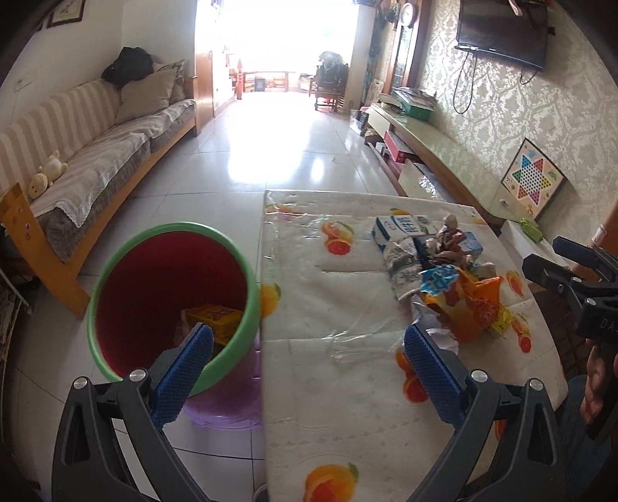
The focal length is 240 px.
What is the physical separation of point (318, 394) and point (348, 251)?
0.690ft

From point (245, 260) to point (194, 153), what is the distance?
5.484 feet

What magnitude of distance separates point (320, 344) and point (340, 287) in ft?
0.277

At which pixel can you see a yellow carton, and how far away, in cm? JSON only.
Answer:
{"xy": [215, 319], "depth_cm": 34.2}

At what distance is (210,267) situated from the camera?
347mm

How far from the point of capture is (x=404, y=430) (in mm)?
189

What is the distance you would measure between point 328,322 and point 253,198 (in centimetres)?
102.6

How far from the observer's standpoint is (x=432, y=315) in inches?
9.31

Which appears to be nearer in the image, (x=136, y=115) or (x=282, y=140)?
(x=136, y=115)

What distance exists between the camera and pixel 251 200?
3.790 ft

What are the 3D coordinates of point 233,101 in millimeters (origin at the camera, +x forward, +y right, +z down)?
(2887, -1158, -2413)

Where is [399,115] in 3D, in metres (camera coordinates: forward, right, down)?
(1.398, 0.649, -1.048)

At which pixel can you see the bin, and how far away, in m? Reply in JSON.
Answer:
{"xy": [247, 309], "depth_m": 0.237}

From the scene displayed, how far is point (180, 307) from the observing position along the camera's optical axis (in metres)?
0.389

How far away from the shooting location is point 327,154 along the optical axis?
5.420ft

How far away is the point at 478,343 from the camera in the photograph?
0.261 meters

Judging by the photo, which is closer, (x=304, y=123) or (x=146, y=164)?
(x=146, y=164)

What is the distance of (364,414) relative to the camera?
20.1 centimetres

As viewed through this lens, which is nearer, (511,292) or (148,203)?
(511,292)
